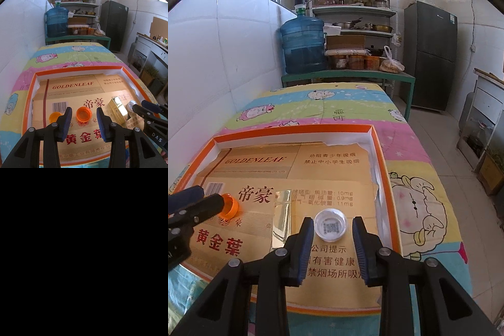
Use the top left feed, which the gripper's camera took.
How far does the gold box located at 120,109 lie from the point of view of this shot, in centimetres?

15.3 cm from the camera.

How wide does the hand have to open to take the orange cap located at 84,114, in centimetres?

My estimate is 3.1 cm.

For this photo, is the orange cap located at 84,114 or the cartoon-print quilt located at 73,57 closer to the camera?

The orange cap is closer.

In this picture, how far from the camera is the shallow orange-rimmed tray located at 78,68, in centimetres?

Somewhere near 23.2 cm.

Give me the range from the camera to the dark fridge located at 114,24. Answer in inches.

54.2 in.

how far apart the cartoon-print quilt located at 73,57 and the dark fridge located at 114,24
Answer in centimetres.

190.7 cm or so.

